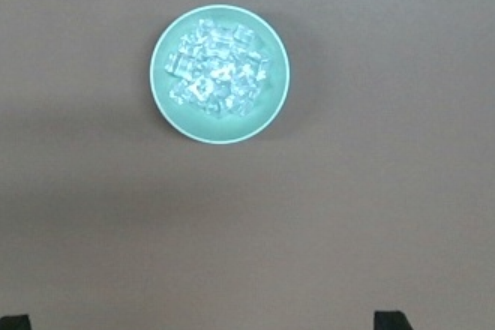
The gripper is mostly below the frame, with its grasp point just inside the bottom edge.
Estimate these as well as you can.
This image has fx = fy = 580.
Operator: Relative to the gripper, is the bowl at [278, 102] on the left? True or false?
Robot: False.
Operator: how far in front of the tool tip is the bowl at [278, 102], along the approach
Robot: ~41.6 centimetres.
